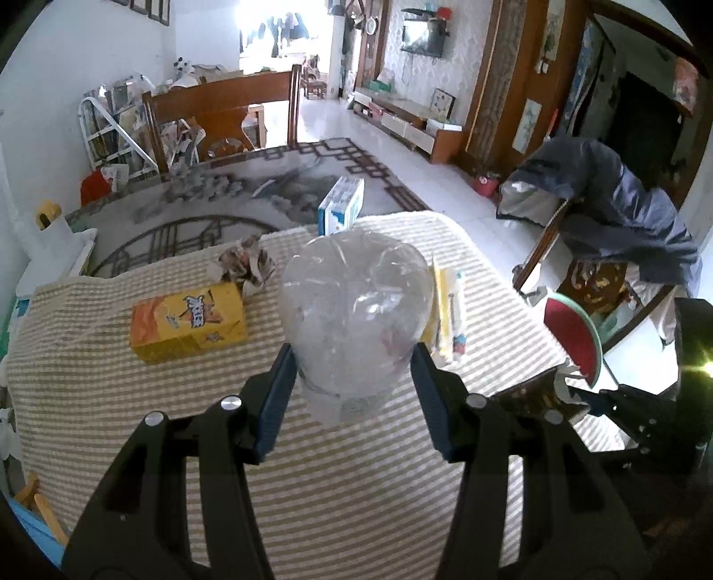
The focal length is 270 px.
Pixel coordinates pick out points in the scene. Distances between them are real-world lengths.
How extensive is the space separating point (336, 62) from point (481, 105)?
9.975 ft

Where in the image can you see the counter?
(112, 401)

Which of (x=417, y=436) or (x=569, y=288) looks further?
(x=569, y=288)

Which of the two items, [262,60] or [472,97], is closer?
[472,97]

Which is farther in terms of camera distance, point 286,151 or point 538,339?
point 286,151

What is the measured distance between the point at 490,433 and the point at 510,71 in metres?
2.580

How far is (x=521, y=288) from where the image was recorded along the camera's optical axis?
0.713m

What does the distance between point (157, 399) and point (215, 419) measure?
0.230m

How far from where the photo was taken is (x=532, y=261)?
0.644 metres

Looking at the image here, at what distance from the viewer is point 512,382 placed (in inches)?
10.13

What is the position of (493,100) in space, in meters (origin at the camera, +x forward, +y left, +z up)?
(1.785, -1.214, 1.558)

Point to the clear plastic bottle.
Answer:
(357, 308)

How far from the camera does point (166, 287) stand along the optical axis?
0.297 m

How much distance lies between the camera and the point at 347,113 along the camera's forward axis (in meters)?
3.371

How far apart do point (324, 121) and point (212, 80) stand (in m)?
1.514

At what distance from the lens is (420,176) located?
2.189 meters

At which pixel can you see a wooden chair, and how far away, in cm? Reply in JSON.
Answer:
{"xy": [223, 116], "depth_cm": 54.0}

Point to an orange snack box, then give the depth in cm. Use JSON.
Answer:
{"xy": [187, 323], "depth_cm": 23.5}

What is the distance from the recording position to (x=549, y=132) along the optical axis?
1378 mm

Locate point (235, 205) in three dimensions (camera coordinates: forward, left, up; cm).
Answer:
(42.8, 20.4, 12.7)

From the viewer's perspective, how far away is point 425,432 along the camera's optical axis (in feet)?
0.727
